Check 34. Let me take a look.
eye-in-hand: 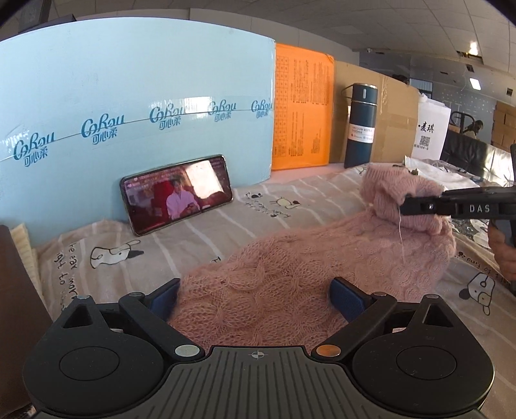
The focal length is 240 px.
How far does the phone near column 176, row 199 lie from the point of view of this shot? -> 0.302 m.
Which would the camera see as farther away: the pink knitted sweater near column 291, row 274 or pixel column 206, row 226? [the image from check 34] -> Pixel column 206, row 226.
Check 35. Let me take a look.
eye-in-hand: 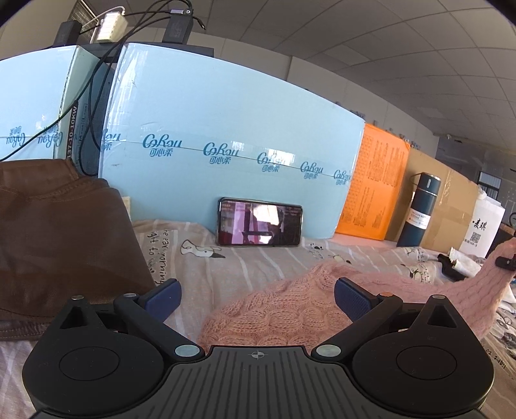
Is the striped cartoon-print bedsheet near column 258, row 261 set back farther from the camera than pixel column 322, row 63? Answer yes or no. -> No.
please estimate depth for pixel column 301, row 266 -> 0.339 m.
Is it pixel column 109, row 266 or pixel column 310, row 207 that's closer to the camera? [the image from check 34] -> Pixel column 109, row 266.
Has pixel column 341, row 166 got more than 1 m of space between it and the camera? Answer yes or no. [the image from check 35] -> No.
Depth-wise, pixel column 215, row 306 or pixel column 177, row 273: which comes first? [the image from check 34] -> Pixel column 215, row 306.
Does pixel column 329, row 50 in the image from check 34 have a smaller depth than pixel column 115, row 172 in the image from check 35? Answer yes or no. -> No.
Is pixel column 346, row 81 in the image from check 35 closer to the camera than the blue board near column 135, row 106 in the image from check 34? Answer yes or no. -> No.
